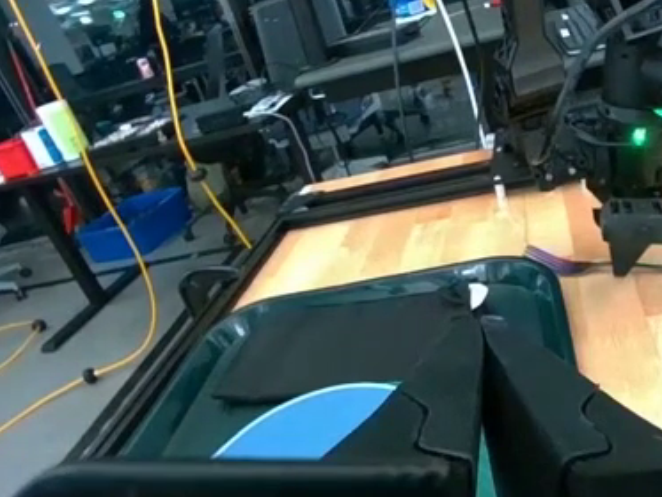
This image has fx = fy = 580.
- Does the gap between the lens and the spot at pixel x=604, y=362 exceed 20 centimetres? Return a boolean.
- true
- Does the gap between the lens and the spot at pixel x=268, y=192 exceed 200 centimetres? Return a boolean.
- true
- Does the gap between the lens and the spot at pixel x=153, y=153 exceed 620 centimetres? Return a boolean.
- false
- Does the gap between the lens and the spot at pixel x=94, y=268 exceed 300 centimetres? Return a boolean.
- true
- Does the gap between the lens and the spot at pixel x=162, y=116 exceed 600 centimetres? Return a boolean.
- false
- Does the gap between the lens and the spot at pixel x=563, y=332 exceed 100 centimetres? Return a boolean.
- false
